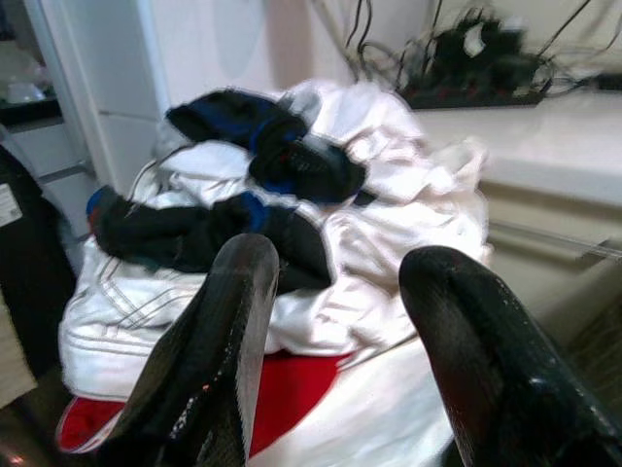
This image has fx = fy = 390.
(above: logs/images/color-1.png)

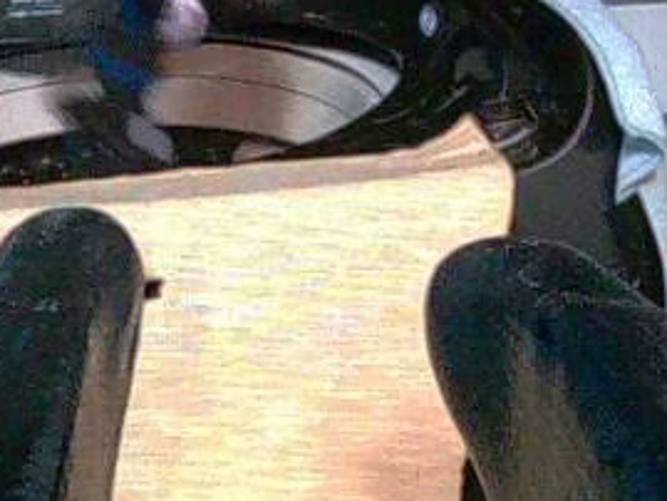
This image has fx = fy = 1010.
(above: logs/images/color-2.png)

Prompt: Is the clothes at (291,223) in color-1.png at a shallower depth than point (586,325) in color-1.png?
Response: Yep.

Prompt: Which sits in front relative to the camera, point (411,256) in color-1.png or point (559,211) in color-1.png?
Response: point (411,256) in color-1.png

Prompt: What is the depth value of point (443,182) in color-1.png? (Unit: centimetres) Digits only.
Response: 33.2

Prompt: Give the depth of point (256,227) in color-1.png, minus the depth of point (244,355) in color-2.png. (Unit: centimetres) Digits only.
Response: -20.1

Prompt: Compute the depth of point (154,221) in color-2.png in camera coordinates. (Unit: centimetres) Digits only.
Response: 40.6

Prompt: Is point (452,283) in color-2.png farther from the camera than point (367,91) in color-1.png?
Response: Nope.

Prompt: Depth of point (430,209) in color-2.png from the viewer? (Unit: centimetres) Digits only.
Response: 42.2

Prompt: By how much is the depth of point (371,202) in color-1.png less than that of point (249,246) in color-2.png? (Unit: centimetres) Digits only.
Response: 11.7

